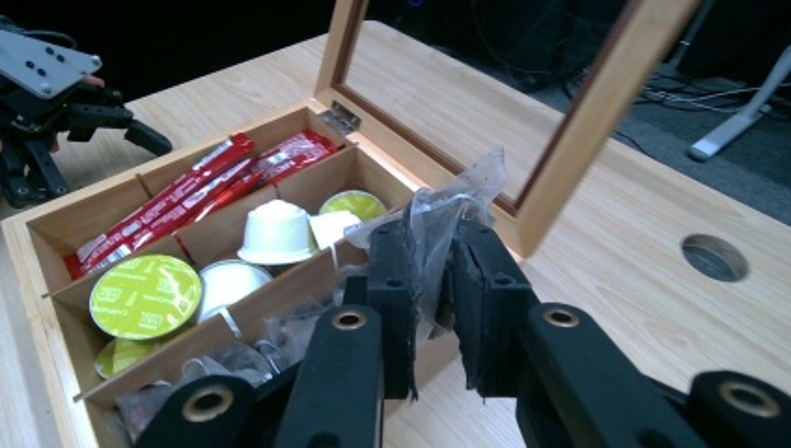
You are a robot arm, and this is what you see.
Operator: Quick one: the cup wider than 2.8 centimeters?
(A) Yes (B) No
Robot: (A) Yes
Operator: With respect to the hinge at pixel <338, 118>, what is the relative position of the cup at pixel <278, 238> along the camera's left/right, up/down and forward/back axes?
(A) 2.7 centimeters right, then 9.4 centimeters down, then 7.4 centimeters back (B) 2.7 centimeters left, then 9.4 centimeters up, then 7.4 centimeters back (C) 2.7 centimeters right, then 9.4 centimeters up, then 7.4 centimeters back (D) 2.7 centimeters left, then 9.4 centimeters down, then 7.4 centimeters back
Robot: (D) 2.7 centimeters left, then 9.4 centimeters down, then 7.4 centimeters back
